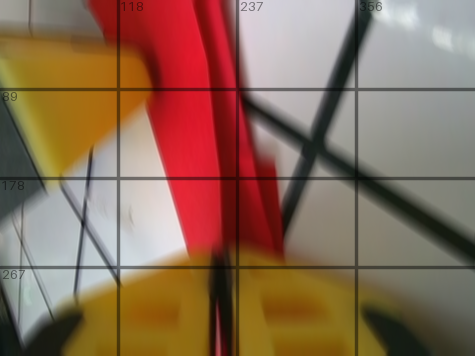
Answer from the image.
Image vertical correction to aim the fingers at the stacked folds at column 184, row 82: up
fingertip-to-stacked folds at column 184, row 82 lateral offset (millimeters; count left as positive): 10
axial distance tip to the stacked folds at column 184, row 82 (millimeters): 31
